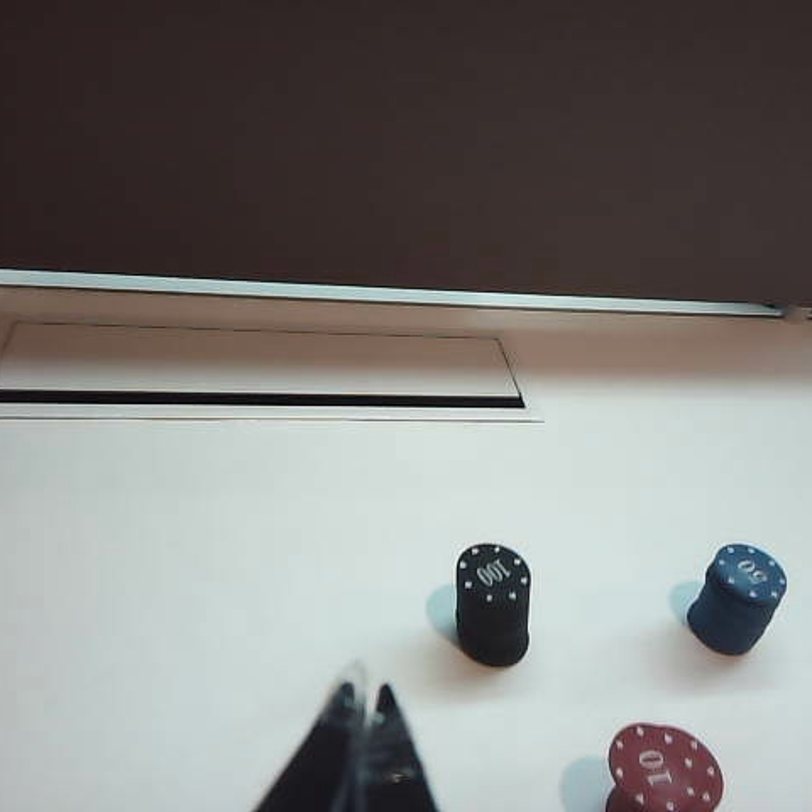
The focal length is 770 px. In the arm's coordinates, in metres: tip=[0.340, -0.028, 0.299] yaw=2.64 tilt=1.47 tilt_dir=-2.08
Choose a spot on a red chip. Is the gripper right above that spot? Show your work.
Red chip: pixel (663, 765)
Spot straight below the gripper: below the picture
Offset right in the picture ≈ 0.126 m
Offset up in the picture ≈ 0.128 m
Picture right, in the arm's axes = (cos(yaw), sin(yaw)) = (cos(2.64), sin(2.64)) = (-0.877, 0.481)
Picture up, in the arm's axes = (-sin(yaw), cos(yaw)) = (-0.481, -0.877)
Move = offset right × picture right + offset up × picture up = 0.126 × (-0.877, 0.481) + 0.128 × (-0.481, -0.877) = (-0.172, -0.052) m
Target = tip + move = (0.340, -0.028) + (-0.172, -0.052) = (0.168, -0.080) m
Distance to move = √((-0.172)² + (-0.052)²) = 0.180 m
Lined up (within 0.02 m)? 0.180 ≥ 0.02, so no
